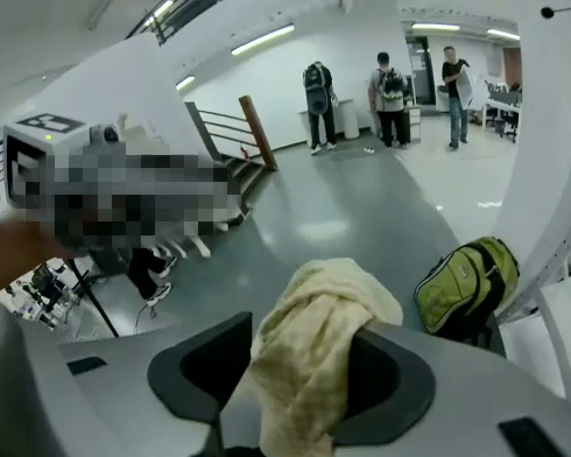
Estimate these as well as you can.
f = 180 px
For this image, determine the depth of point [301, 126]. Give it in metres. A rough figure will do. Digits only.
3.4
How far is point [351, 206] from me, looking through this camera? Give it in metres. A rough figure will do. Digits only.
1.5
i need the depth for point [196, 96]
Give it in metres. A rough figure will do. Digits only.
3.1
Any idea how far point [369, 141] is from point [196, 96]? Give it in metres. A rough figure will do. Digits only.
3.8
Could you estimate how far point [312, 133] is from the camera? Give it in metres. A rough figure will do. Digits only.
2.7
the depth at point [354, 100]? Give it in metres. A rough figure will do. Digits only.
2.8
